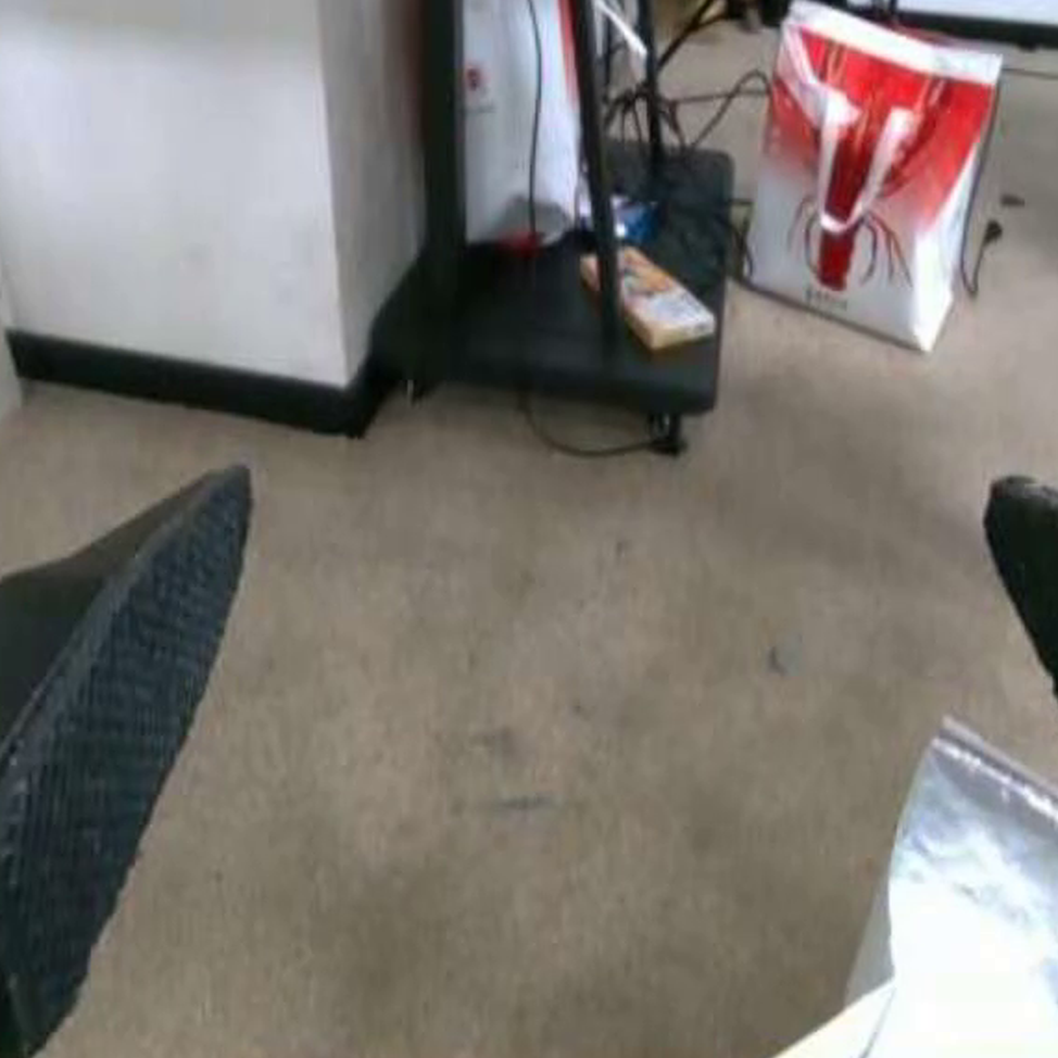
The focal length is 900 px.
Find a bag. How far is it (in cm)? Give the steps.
Location: (879, 123)
Opposite edges: (764, 153), (969, 197)
Size in the image = √((969 - 764)² + (197 - 153)²) = 210 px
Physical size ≈ 27.6 cm
Depth = focal length · physical size / size in the image = 900 · 27.6 / 210 = 118.3 cm
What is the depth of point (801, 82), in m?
1.241
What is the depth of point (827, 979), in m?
0.615
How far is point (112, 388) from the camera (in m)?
1.116
